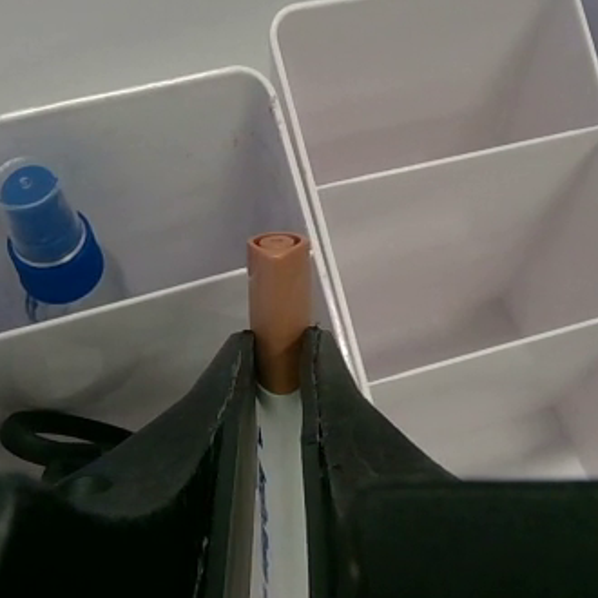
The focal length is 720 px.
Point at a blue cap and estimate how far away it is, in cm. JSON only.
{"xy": [53, 245], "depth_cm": 17.8}
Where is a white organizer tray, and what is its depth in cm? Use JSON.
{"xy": [178, 167], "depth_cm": 20.3}
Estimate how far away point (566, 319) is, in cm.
26.2
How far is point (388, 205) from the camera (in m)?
0.207
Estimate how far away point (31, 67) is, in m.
0.364
